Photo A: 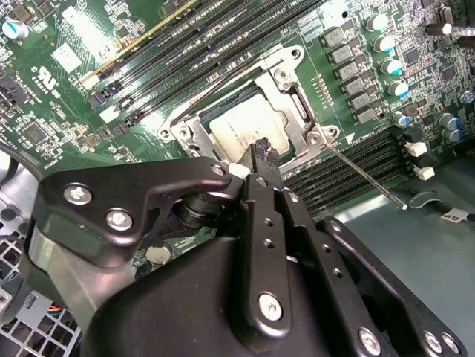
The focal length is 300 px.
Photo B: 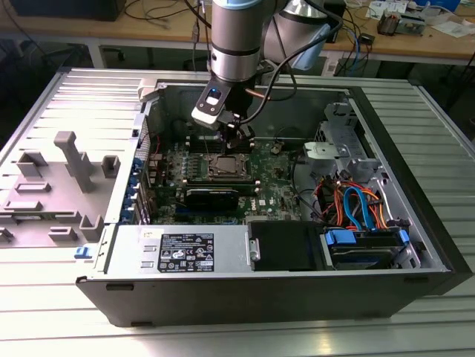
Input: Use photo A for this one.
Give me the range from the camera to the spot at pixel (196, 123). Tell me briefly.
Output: Around 18.1 cm.
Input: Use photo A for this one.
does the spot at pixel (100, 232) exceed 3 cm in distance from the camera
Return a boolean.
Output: True
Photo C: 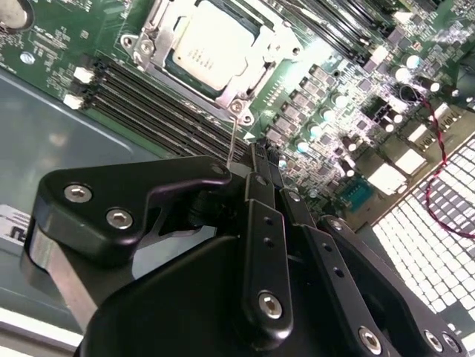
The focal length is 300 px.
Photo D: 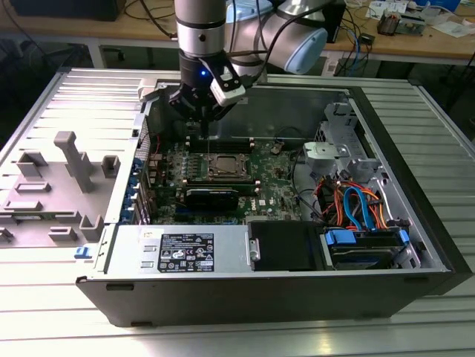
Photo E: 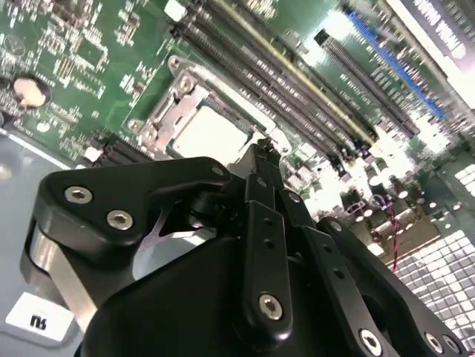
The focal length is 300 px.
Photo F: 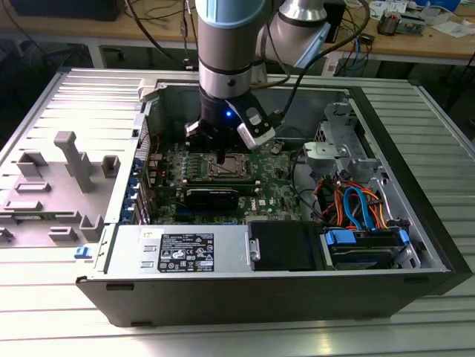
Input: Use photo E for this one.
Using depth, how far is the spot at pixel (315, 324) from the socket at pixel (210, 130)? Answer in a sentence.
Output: That's roughly 14.9 cm.
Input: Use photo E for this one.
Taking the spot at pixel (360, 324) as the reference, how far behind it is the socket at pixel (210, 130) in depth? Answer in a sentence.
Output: My estimate is 13.3 cm.
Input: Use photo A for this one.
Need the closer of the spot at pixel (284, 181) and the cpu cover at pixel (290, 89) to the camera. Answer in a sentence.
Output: The cpu cover at pixel (290, 89) is the nearer one.
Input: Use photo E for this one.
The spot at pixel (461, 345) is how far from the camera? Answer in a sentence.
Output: That's 7.9 cm.
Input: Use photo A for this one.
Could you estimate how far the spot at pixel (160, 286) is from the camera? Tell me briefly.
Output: 6.3 cm.
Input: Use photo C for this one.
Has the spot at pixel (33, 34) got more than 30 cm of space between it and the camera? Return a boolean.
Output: False
